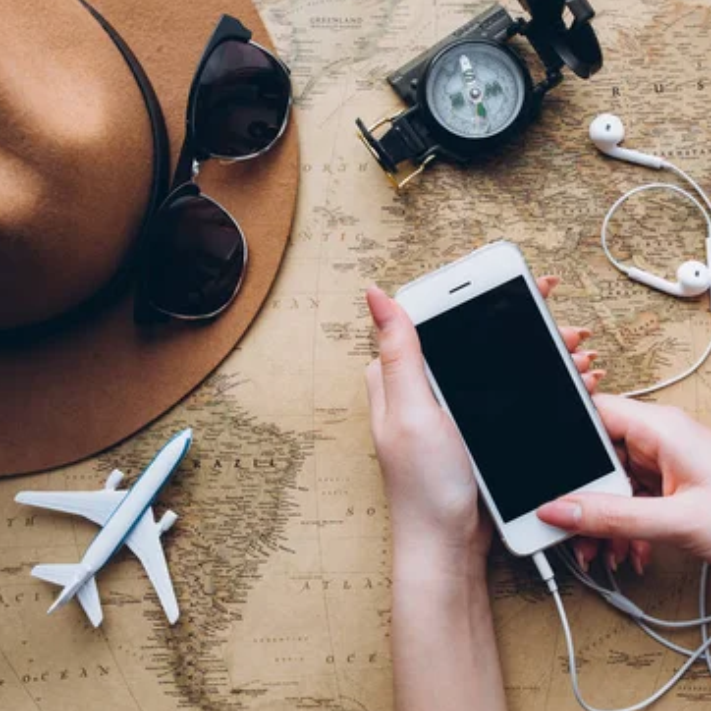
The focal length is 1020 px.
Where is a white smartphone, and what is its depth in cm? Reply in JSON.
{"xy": [509, 391], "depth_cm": 43.9}
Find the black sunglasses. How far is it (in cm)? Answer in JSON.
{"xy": [189, 217], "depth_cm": 44.6}
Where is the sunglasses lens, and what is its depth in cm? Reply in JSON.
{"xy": [193, 258], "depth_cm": 44.9}
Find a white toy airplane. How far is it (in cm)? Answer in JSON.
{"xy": [116, 531], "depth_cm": 45.6}
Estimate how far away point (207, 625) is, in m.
0.468
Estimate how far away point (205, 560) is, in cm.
47.0
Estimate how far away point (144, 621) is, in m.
0.468
